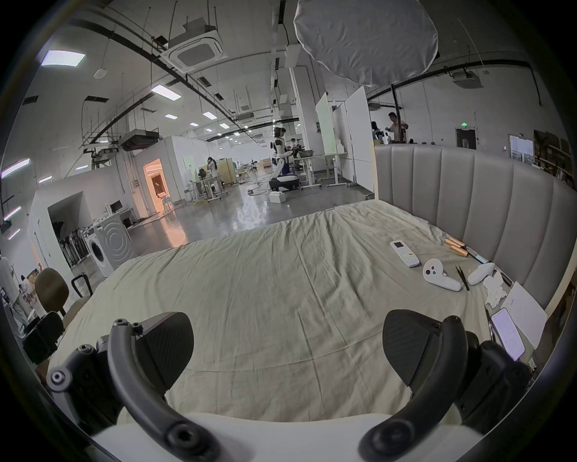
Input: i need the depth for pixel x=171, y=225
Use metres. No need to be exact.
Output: 3.82 m.
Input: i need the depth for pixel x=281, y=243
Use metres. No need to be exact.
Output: 0.75 m.
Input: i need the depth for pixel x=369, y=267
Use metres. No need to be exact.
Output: 0.49 m.
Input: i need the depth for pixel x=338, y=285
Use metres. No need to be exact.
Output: 0.46 m.
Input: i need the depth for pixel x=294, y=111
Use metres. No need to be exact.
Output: 6.16 m.
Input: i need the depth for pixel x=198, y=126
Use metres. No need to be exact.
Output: 6.08 m.
